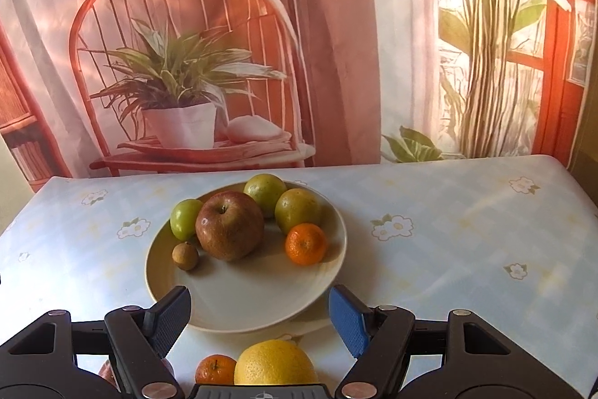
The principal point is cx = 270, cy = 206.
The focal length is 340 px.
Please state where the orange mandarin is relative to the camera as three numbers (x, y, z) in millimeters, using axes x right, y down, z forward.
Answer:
(40, 27, 294)
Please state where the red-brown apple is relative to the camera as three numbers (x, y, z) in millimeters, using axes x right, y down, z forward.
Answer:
(-26, 11, 297)
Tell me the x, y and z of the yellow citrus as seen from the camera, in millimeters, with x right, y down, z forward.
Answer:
(10, 93, 196)
